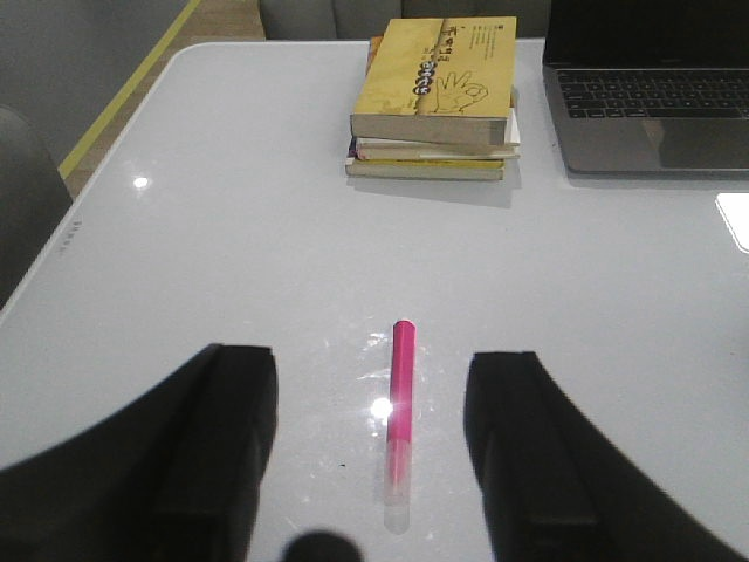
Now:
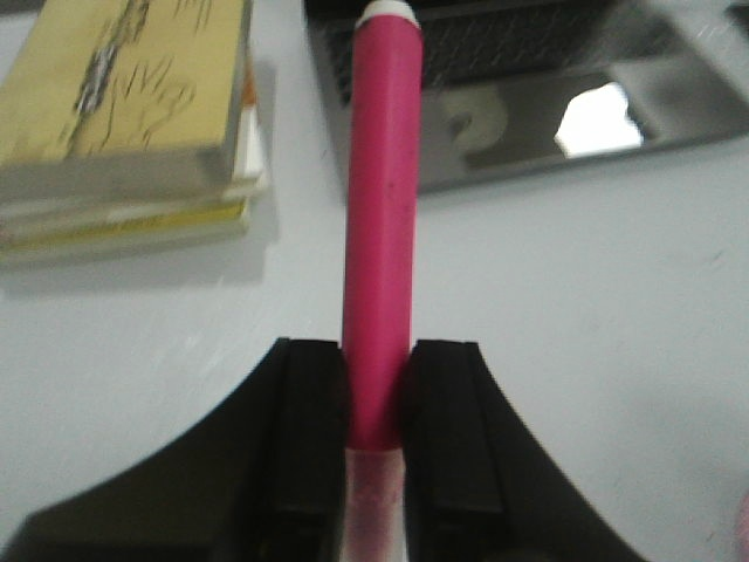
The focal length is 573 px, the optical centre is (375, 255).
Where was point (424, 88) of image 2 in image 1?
[632, 113]
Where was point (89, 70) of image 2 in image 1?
[419, 73]
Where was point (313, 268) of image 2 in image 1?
[543, 207]
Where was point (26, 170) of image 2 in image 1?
[389, 119]
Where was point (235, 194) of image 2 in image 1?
[498, 155]
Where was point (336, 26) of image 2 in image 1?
[566, 70]
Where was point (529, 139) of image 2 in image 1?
[710, 154]
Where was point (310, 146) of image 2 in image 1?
[543, 140]
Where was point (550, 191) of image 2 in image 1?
[722, 188]
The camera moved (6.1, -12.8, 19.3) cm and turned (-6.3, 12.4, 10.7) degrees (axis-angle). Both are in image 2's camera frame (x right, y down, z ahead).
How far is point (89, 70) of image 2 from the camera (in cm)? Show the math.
In image 1: (419, 73)
Lens distortion: small
Without the rotation = (419, 73) rotated by (6.3, -12.4, -10.7) degrees = (251, 4)
Disparity in x = 251 - 89 = 162 px
Pixels from centre = 251 - 375 = -124 px
Depth = (focal length · move right - pixels from centre · move ahead) / disparity = (573 · 6.1 - (-124) · 19.3) / 162 = (3495.3 - (-2393.2)) / 162 = 5888.5 / 162 = 36.3 cm
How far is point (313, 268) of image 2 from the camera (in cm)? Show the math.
In image 1: (543, 207)
Lens distortion: small
Without the rotation = (543, 207) rotated by (6.3, -12.4, -10.7) degrees = (400, 127)
Disparity in y = 127 - 268 = -141 px
Pixels from centre = 127 - 255 = -128 px
Depth = (focal length · move down - pixels from centre · move ahead) / disparity = (573 · (-12.8) - (-128) · 19.3) / (-141) = (-7334.4 - (-2470.4)) / (-141) = -4864 / (-141) = 34.5 cm
